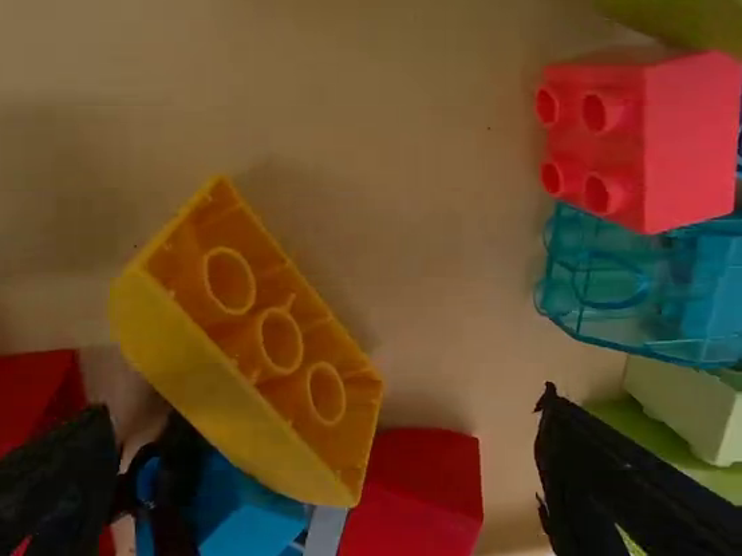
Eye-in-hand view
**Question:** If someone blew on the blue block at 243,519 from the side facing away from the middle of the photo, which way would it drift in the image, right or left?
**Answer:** Right

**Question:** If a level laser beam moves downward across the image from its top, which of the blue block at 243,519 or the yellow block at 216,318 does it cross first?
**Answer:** The yellow block

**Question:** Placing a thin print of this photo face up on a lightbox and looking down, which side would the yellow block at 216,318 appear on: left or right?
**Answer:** Left

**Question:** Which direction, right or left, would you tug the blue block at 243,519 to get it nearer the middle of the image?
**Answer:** Right

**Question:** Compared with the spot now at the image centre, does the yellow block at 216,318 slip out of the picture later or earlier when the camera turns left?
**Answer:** Later

